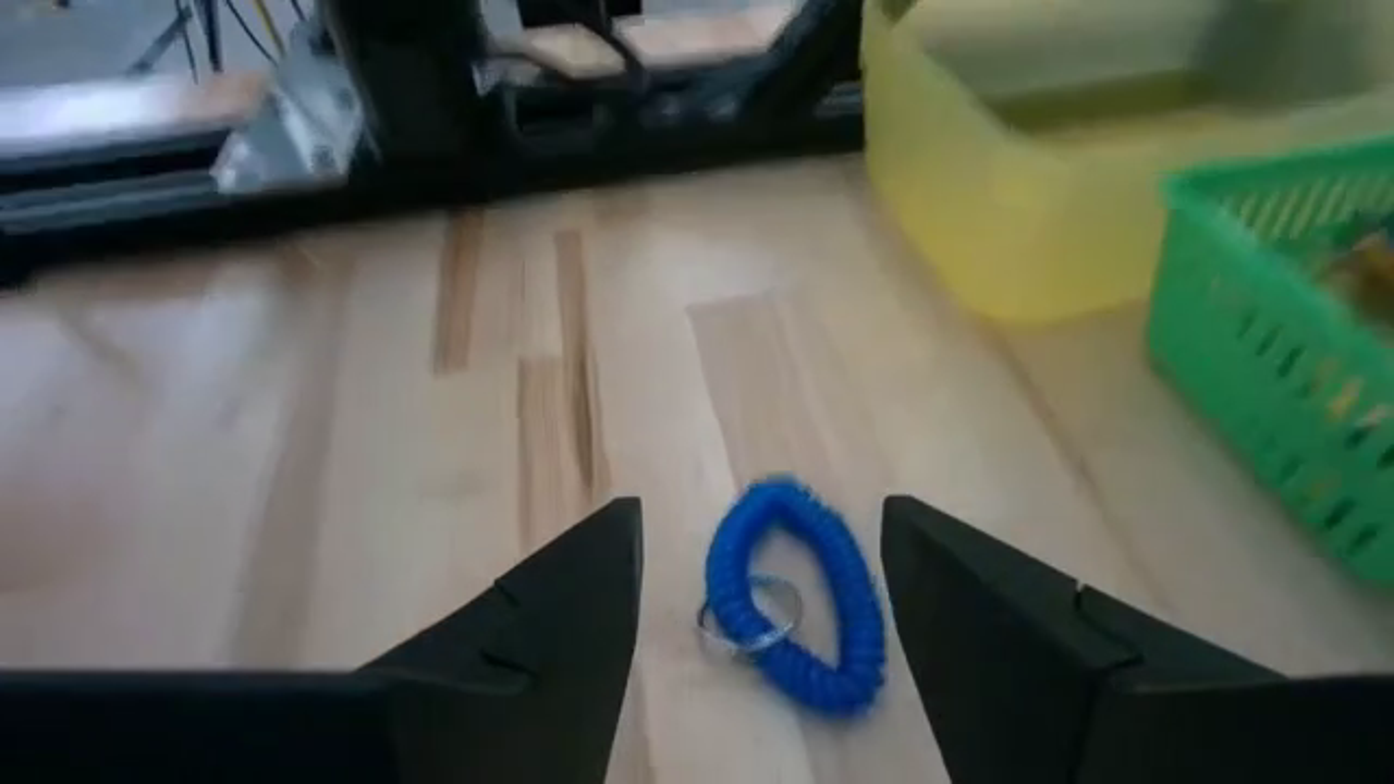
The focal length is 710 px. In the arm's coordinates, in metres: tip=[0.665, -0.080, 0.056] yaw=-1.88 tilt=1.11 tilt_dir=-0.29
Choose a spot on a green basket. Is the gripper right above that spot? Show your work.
Green basket: at (1275, 360)
Going straight down, the gripper lands at: (763, 678)
Offset right in the picture: about 0.125 m
Offset up in the picture: about 0.059 m
Picture right, in the arm's axes = (cos(yaw), sin(yaw)) = (cos(-1.88), sin(-1.88)) = (-0.304, -0.953)
Picture up, in the arm's axes = (-sin(yaw), cos(yaw)) = (0.953, -0.304)
Move = offset right * picture right + offset up * picture up = 0.125 * (-0.304, -0.953) + 0.059 * (0.953, -0.304) = (0.018, -0.137) m
New position = tip + move = (0.665, -0.080) + (0.018, -0.137) = (0.683, -0.217) m
Length of the move = sqrt(0.018^2 + (-0.137)^2) = 0.138 m
Lined up (within 0.02 m)? 0.138 >= 0.02, so no
